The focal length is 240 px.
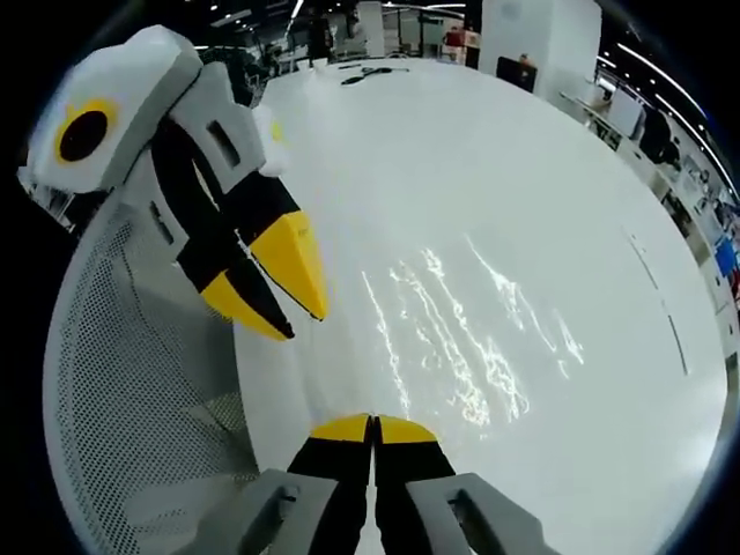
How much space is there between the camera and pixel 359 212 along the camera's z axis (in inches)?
9.85

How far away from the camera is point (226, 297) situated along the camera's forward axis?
10.8 cm

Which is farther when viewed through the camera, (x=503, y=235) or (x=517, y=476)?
(x=503, y=235)

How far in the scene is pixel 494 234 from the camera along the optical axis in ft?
0.748

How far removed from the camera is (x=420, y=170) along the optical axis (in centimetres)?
28.3

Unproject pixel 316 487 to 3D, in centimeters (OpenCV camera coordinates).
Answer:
(-1.4, 4.7, 4.5)

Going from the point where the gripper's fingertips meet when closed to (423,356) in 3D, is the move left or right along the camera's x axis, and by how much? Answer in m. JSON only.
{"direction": "right", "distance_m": 0.028}

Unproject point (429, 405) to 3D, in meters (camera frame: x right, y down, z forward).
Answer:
(0.042, 0.078, 0.160)

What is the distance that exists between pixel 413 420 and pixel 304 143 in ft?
1.383

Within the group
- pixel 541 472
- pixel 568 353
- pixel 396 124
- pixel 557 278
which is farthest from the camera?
pixel 396 124

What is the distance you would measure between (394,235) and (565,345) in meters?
0.199

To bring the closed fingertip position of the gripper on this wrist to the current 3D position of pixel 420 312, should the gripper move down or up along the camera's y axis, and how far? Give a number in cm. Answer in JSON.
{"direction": "up", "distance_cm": 4.3}

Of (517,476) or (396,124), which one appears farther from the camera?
(396,124)

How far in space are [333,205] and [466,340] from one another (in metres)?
0.198

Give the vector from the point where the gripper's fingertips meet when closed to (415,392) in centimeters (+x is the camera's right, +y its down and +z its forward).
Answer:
(2.1, 1.4, 3.8)

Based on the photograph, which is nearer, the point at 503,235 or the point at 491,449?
the point at 491,449

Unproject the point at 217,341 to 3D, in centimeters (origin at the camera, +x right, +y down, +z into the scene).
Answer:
(-14.9, 4.3, 20.0)

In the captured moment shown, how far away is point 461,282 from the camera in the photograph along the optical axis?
0.204 metres

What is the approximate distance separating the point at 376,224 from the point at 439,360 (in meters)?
0.146

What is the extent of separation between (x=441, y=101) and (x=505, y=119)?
16.6 cm

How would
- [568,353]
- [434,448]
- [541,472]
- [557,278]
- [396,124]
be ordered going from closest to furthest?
[434,448] → [541,472] → [568,353] → [557,278] → [396,124]

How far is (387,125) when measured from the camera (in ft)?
1.175

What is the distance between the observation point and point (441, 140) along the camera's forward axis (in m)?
0.325

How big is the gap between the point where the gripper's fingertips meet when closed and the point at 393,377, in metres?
0.045

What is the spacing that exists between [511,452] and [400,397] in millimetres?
102

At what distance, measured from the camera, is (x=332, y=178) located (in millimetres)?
284

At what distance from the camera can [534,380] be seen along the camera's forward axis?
15.9 cm
